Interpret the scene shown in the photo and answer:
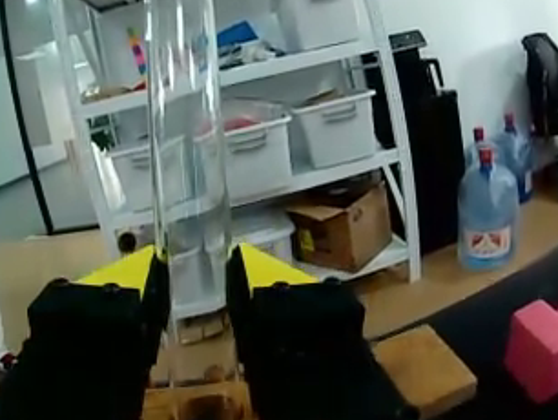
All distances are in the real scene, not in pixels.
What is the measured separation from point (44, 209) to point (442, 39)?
3.386m

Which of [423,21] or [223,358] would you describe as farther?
[423,21]

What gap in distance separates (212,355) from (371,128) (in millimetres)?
1322

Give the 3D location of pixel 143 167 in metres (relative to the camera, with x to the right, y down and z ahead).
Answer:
(-0.459, -0.137, 1.248)

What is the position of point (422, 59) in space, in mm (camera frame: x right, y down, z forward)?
(751, -705, 1752)

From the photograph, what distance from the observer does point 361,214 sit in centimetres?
143.5

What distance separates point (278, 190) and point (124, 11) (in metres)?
1.105

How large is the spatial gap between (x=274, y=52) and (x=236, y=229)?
2.265ft

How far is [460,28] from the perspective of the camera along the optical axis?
1.731 meters

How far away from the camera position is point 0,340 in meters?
1.301

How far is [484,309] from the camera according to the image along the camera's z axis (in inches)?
9.14

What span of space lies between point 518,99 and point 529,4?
22.63 inches

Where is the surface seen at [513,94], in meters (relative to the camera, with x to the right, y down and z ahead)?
(1.401, -0.555, 1.888)

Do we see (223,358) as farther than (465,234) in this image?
No

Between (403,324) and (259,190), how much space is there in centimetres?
73.4

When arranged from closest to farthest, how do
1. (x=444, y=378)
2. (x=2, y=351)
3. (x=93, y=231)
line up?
(x=444, y=378)
(x=2, y=351)
(x=93, y=231)

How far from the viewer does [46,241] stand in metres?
2.935

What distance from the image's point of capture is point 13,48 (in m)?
2.575

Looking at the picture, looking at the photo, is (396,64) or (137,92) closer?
(137,92)

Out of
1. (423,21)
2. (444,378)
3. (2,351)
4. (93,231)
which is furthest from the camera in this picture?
(93,231)

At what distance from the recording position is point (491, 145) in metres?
1.721

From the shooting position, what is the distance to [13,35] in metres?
2.537

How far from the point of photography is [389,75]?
1.303m
